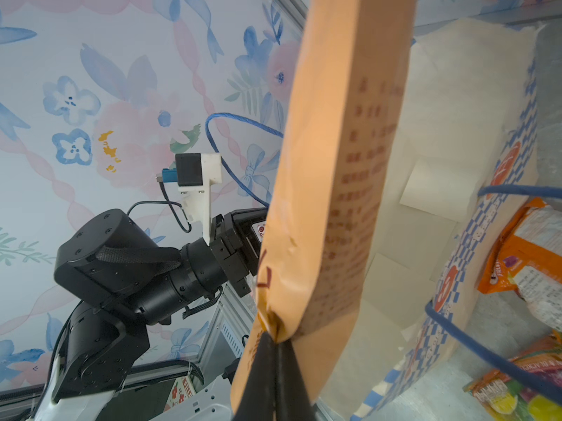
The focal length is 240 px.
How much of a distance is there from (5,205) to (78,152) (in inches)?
5.38

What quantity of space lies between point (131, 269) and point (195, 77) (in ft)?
1.463

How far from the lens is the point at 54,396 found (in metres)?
0.210

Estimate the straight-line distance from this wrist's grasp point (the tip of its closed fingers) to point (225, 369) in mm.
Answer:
447

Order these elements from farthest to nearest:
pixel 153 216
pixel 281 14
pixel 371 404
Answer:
pixel 281 14
pixel 153 216
pixel 371 404

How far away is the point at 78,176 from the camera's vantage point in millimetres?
431

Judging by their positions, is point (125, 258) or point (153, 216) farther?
point (153, 216)

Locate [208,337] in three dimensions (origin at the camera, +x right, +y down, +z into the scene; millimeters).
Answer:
(-240, 393, 771)

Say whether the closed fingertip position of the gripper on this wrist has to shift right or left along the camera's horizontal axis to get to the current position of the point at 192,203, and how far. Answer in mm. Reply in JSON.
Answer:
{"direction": "left", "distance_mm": 91}

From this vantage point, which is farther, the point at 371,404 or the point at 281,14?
the point at 281,14

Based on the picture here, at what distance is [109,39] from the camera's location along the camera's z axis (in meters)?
0.405

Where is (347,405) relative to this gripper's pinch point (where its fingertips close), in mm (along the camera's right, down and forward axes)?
(54, 85, 82)

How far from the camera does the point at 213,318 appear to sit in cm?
77.4

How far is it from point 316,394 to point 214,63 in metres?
0.610

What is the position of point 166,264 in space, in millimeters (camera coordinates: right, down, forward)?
(-117, 52, 237)

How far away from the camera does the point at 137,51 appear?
0.434m

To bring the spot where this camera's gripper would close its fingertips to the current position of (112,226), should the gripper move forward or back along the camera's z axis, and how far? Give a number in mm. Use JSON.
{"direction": "forward", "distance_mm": 108}

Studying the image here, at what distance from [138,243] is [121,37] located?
40.7 centimetres

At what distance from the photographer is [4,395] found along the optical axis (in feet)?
1.561

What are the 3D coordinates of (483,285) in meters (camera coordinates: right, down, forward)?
(0.263, 0.092, 0.315)

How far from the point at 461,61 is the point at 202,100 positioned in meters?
0.486

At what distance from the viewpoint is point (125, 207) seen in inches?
19.61

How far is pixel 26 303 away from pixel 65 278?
0.437m

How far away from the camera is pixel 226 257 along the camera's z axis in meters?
0.229

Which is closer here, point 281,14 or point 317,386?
point 317,386

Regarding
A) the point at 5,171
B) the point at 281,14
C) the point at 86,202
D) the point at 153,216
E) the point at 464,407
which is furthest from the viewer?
the point at 281,14

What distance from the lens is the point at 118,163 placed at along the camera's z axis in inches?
18.30
